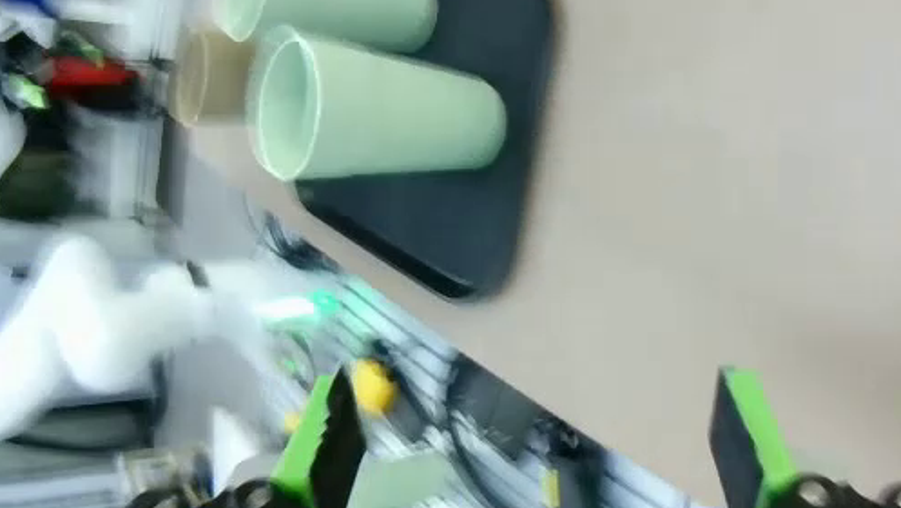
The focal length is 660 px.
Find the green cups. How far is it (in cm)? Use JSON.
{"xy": [381, 107], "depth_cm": 38.7}
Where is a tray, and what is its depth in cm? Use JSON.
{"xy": [481, 224], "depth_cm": 49.3}
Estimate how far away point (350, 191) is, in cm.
62.3
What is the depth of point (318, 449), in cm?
11.2
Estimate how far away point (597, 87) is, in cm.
41.6
